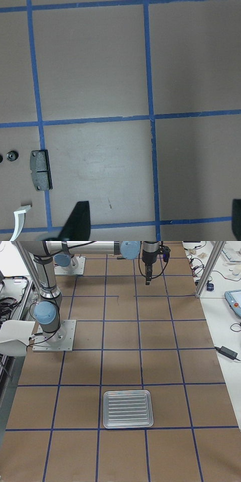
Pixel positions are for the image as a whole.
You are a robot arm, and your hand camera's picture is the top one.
Prompt: How far off is the block at 41,171 from the hand's fingertips? Give it in meters. Tell me briefly.
Response: Roughly 0.409 metres.

